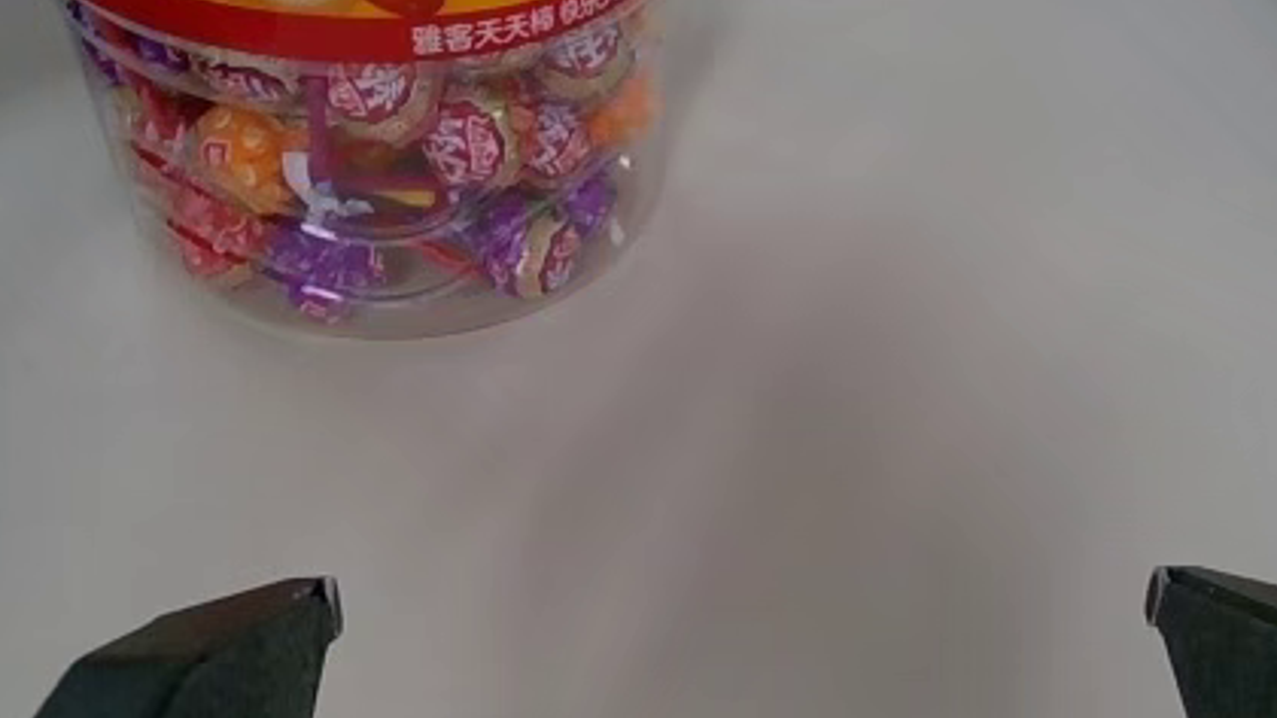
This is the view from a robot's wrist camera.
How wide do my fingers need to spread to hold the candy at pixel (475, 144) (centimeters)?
About 1.7 cm across.
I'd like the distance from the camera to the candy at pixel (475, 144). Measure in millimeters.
About 211 mm from the camera.
